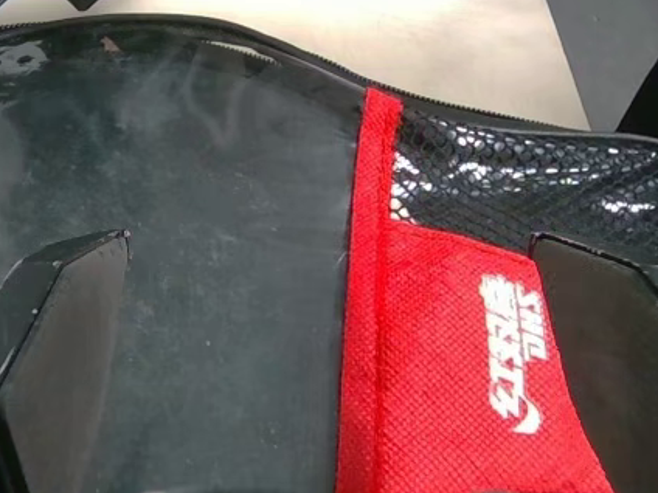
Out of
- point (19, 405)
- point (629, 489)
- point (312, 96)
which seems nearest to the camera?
point (19, 405)

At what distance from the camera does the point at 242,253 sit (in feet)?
0.592

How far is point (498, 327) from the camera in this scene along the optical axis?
174mm

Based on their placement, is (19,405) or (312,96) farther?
(312,96)

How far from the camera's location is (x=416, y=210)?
19.3cm

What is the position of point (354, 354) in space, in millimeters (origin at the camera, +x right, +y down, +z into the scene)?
(6, 28, 164)

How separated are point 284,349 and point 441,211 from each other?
0.067m

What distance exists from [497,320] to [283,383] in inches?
2.44

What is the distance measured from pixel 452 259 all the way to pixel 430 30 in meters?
0.135

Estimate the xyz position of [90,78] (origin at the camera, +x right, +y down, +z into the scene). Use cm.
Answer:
(-8.1, -5.7, 19.9)

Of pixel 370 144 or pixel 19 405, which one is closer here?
pixel 19 405

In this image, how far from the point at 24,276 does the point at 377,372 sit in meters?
0.106

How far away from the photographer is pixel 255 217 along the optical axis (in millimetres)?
188

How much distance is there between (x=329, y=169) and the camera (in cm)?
20.0

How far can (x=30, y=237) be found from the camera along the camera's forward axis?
6.82 inches

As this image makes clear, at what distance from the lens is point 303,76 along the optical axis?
0.211m

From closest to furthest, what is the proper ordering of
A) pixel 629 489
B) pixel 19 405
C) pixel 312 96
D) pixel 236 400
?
pixel 19 405
pixel 629 489
pixel 236 400
pixel 312 96

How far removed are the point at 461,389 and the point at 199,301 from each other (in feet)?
0.242

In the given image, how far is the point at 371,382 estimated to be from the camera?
6.32 inches

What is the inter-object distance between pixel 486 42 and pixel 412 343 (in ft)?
0.541

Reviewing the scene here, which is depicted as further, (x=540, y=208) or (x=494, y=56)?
(x=494, y=56)

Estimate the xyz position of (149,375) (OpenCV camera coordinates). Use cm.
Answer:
(-4.7, 3.4, 15.9)

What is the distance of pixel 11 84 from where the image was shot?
190 mm
